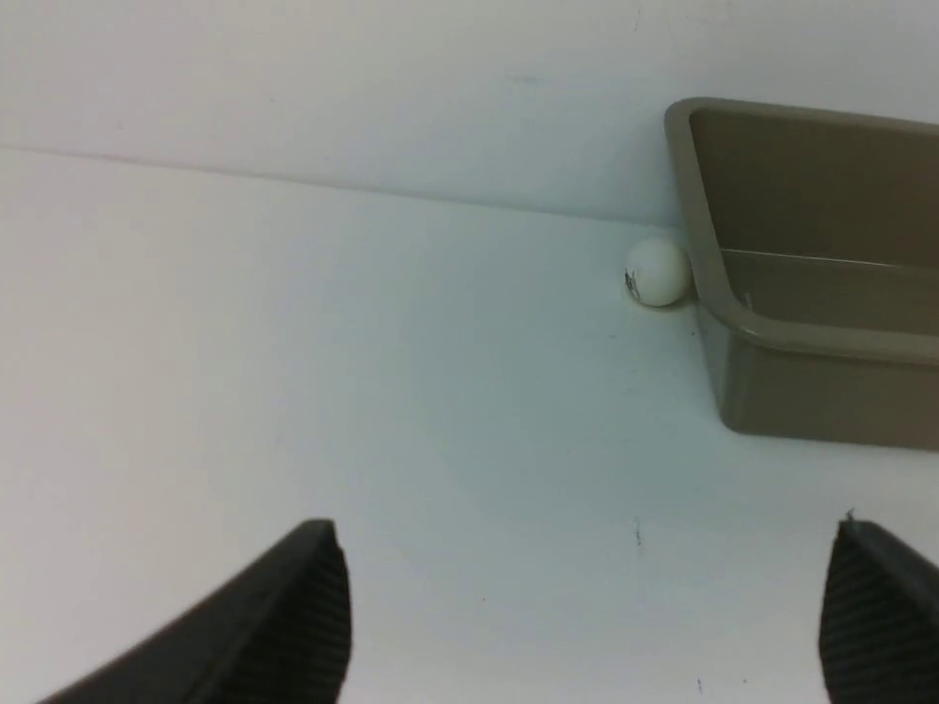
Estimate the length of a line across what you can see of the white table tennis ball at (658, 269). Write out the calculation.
Physical size ~ 4.2 cm
Endpoints: (658, 237), (658, 308)
Apparent size = 308 - 237 = 71 px
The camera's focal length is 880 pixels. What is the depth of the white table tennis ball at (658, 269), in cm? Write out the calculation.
Depth = focal length * physical size / apparent size = 880 * 4.2 / 71 = 52.1 cm
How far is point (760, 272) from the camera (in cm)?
57.2
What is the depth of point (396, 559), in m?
0.37
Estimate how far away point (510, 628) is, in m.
0.35
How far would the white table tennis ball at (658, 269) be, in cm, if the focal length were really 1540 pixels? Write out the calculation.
Depth = focal length * physical size / apparent size = 1540 * 4.2 / 71 = 91.1 cm
